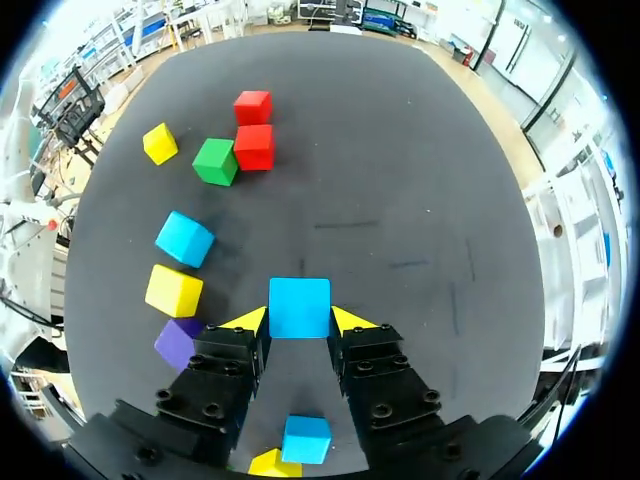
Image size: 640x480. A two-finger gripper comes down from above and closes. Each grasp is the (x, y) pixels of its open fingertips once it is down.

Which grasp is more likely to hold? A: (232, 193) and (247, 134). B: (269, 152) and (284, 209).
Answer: A

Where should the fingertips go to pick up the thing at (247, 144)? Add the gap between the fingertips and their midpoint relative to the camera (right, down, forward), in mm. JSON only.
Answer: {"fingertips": [[233, 139], [242, 185]], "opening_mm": 60, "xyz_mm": [-63, -67, 179]}

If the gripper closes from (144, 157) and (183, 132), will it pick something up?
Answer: Yes

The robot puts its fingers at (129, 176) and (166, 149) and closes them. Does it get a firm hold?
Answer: No

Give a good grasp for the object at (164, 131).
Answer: [[145, 161], [183, 136]]

